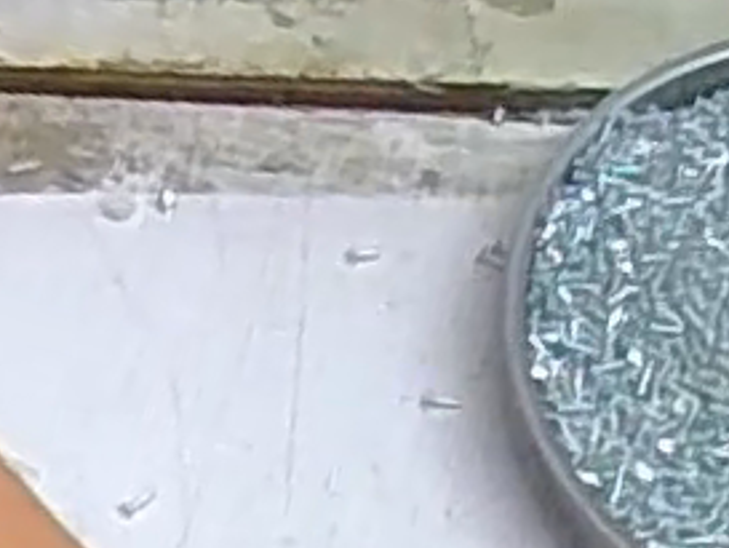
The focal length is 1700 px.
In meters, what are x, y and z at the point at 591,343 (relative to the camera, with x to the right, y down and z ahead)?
(0.041, 0.012, 0.303)

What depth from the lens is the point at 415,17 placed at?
1.207 ft

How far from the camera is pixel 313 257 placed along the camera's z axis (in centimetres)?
34.1

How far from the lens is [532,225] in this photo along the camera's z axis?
1.030 feet

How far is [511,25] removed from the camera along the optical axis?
0.366 meters

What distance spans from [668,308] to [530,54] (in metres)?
0.078

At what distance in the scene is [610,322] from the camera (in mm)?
304

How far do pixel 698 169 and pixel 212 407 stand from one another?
102 mm

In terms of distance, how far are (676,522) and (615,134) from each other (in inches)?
3.09

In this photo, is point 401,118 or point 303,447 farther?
point 401,118

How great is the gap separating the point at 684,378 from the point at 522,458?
1.33 inches

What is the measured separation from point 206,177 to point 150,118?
0.019 metres

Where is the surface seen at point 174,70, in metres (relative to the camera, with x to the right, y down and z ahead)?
(-0.039, -0.042, 0.362)

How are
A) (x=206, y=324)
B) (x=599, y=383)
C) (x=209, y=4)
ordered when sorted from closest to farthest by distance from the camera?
1. (x=599, y=383)
2. (x=206, y=324)
3. (x=209, y=4)

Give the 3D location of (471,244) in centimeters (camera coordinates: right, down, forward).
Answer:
(2.1, -0.6, 34.1)

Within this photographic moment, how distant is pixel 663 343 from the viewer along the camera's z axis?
0.303 meters

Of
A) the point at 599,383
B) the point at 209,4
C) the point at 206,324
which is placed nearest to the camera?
the point at 599,383

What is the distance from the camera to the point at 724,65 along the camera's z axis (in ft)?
1.109

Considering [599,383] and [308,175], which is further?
[308,175]

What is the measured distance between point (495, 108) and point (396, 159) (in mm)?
24

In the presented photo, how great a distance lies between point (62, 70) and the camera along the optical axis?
1.189 feet

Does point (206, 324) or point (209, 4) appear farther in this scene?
point (209, 4)

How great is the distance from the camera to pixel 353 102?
36.1 cm
